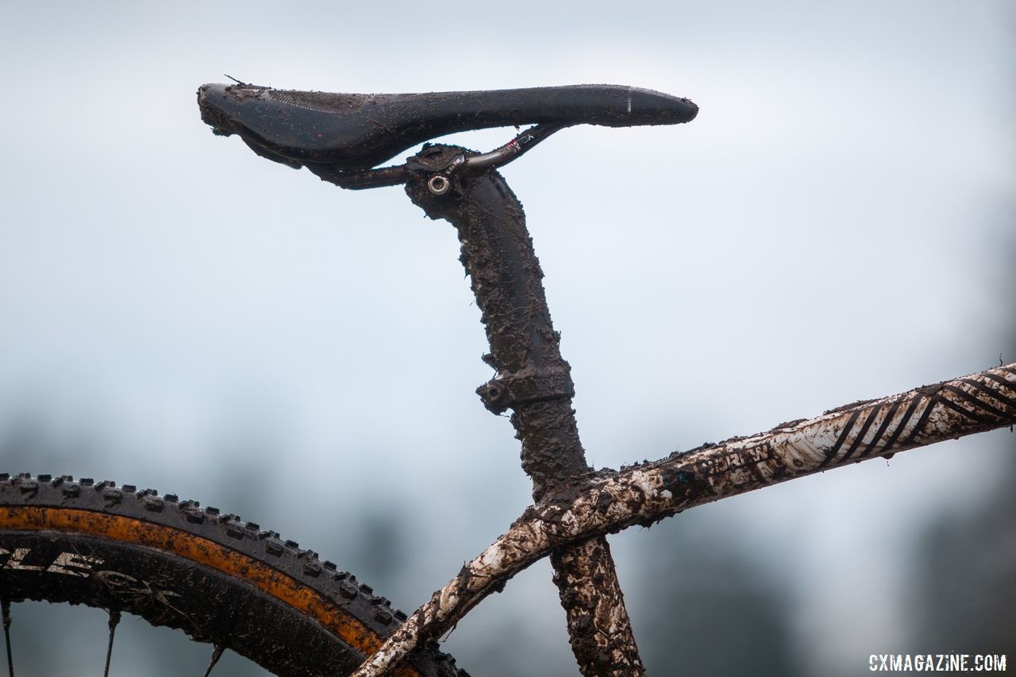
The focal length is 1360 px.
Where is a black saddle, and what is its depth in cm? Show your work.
Position in the image: (413, 117)
Edge pixels: (205, 121), (693, 105)
Size in pixels = √((693 − 205)² + (121 − 105)²) = 488 px
Physical size ≈ 26.8 cm
Distance = focal length × physical size ÷ size in pixels = 1360 × 26.8 ÷ 488 = 74.7 cm
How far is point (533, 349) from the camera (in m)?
0.741
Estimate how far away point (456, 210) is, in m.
0.749
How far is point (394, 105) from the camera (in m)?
0.751
